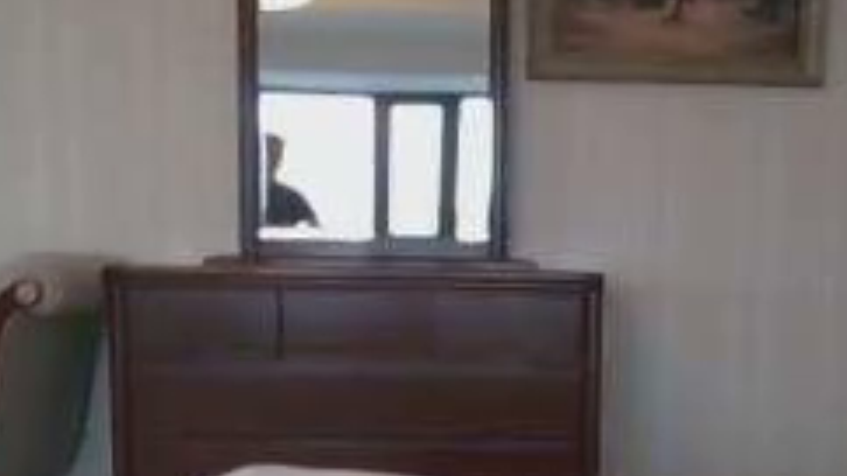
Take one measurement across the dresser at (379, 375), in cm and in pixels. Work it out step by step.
True size ≈ 113.9 cm
Edge pixels: (113, 385), (599, 368)
Size in pixels = sqrt((599 - 113)^2 + (385 - 368)^2) = 486 px
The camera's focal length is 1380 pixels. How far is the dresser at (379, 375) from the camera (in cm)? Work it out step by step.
Distance from the camera = focal length * true size / size in pixels = 1380 * 113.9 / 486 = 323.4 cm
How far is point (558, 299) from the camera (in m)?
3.283
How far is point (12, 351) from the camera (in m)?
2.984
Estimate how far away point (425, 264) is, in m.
3.330
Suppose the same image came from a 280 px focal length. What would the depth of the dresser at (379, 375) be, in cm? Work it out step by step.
Distance from the camera = focal length * true size / size in pixels = 280 * 113.9 / 486 = 65.6 cm
